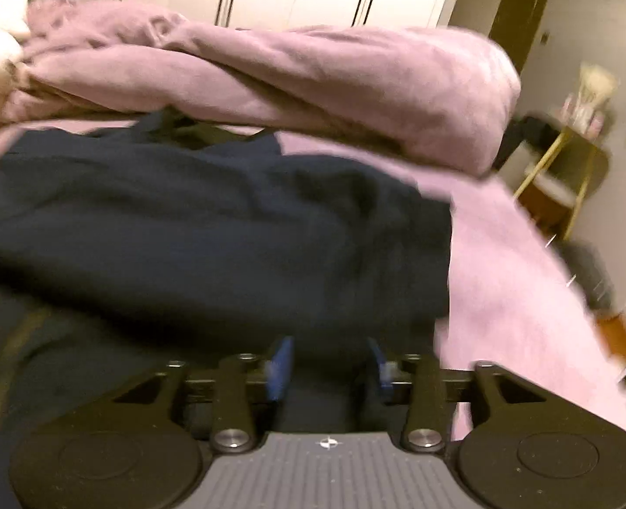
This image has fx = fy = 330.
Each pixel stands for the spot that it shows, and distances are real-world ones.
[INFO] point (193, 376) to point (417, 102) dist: 47.5 cm.
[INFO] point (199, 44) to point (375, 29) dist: 31.4 cm.
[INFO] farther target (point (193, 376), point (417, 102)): Point (417, 102).
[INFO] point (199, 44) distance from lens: 46.4 cm.
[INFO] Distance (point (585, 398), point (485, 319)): 13.1 cm.
